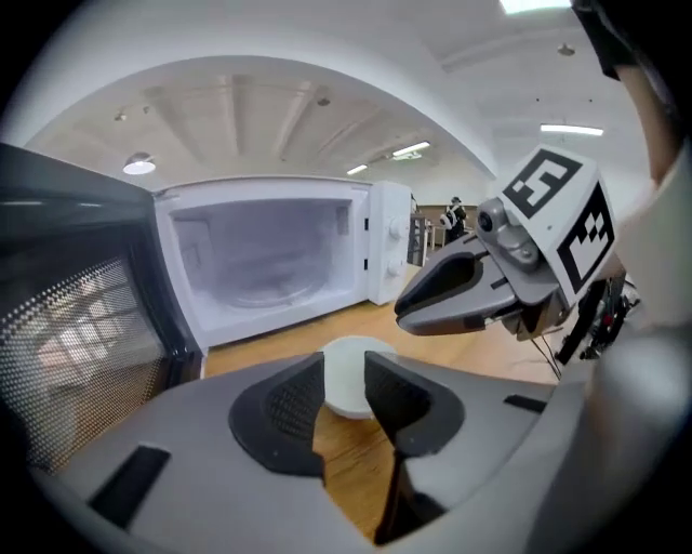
Tell me the distance from the viewpoint to the spot at pixel column 222, row 170. In cm, please. A rough figure will do. -> Roughly 336 cm from the viewpoint.
Next: the spot at pixel column 287, row 213 or the spot at pixel column 447, row 163, which is closer to the camera? -> The spot at pixel column 287, row 213 is closest.
Identify whichever of the spot at pixel column 225, row 304 and the spot at pixel column 475, row 325 lies farther from the camera. -> The spot at pixel column 225, row 304, it's more distant.
How far would I have to move to get from the spot at pixel column 225, row 304 to the spot at pixel column 287, row 213 in a straight line? In cm, please. A rough figure will do. -> That's roughly 32 cm.
How far off is the spot at pixel column 447, row 238 from whoever took this picture? In cm, please. A rough figure will do. -> 373 cm from the camera.
What's the depth to the spot at pixel column 449, row 255? In cm, please. A rough figure will do. -> Estimated at 15 cm.
